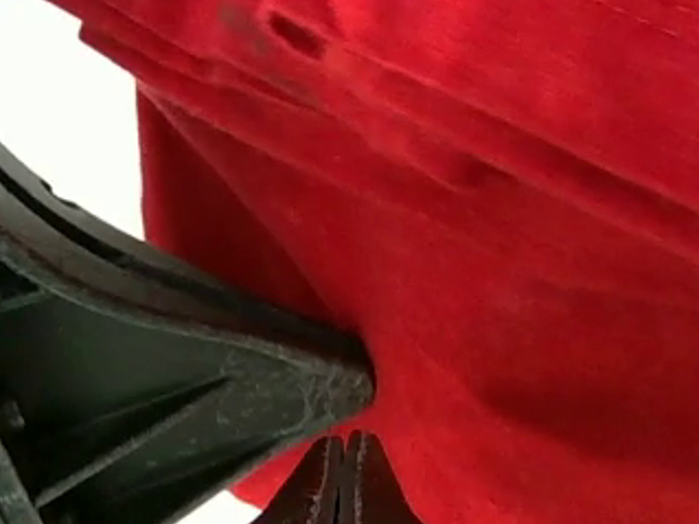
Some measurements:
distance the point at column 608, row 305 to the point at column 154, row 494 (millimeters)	103
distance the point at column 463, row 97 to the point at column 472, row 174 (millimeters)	17
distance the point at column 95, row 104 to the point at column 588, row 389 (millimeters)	174
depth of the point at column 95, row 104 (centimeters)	26.0
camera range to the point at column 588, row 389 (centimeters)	15.0
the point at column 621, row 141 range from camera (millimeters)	104
